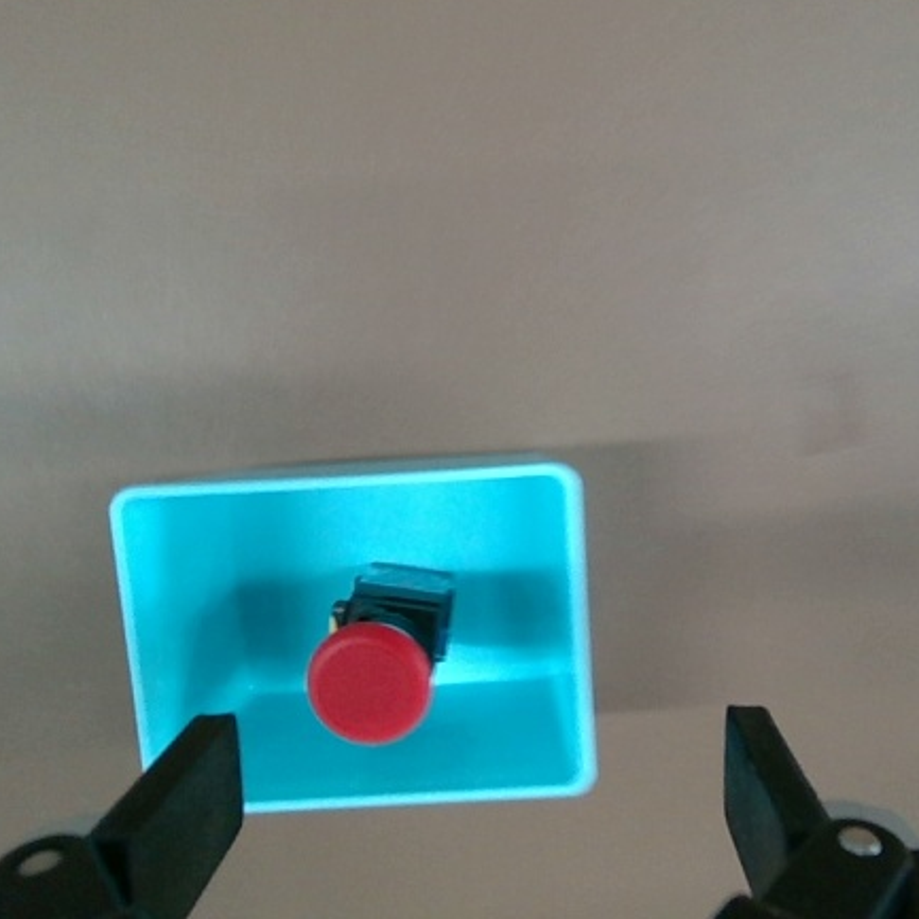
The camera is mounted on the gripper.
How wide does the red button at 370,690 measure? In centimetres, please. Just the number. 3.6
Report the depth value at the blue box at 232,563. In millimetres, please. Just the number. 321
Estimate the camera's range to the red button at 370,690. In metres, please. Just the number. 0.248
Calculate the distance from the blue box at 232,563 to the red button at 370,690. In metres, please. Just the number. 0.104
